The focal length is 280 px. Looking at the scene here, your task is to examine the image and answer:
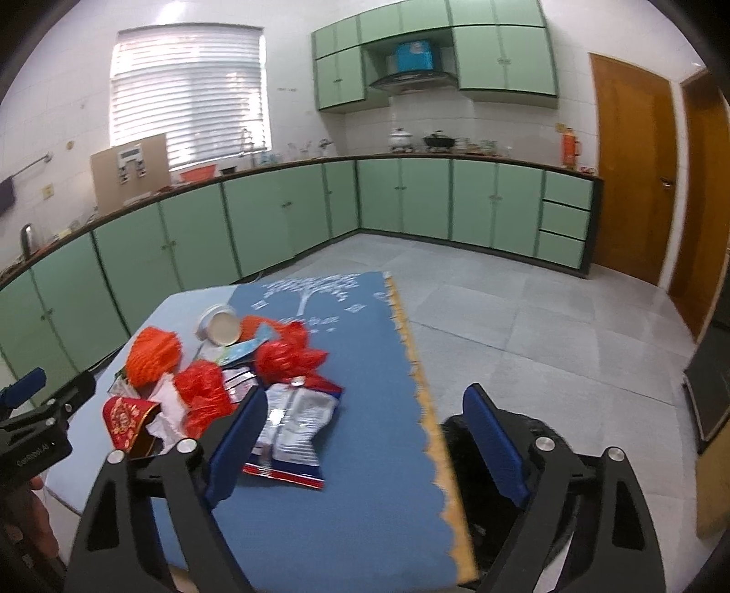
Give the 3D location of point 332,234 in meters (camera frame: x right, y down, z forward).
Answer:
(-0.301, -0.692, 2.454)

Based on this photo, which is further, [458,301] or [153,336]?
[458,301]

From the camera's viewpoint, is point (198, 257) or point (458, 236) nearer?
point (198, 257)

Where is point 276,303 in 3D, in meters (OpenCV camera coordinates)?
(-0.171, -0.015, 0.514)

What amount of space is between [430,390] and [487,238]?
1.576 metres

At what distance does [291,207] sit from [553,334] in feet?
6.364

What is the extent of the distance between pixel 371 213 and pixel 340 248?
53.2 cm

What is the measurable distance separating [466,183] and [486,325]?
1261mm

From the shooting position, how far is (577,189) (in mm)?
1411

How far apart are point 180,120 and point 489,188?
8.095 feet

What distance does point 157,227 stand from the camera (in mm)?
1221

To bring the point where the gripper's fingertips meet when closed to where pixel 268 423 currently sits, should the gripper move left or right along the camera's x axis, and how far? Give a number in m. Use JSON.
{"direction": "left", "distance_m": 0.089}

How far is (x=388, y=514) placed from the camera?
0.192 meters

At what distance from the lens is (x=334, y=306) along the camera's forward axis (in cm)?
49.5

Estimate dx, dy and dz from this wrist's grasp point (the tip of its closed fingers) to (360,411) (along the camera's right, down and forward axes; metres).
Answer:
(-0.008, 0.074, 0.167)

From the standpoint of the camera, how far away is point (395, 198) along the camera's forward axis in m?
2.375

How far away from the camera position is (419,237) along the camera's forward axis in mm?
2443

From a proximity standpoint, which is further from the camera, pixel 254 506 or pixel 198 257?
pixel 198 257

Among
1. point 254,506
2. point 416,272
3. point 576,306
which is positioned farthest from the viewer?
point 416,272

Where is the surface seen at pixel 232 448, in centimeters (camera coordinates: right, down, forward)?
(-4.4, 4.4, 7.6)

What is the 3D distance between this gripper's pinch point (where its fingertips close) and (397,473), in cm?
15.2

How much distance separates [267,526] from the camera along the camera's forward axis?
0.179 meters

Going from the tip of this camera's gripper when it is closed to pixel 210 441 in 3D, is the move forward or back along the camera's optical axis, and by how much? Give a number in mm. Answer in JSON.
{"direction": "back", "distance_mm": 57}

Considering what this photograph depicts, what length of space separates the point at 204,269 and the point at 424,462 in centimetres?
176.7

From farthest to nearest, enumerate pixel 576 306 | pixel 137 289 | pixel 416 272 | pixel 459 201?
pixel 459 201 → pixel 416 272 → pixel 576 306 → pixel 137 289

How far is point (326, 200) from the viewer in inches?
89.02

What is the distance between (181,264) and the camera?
142.3cm
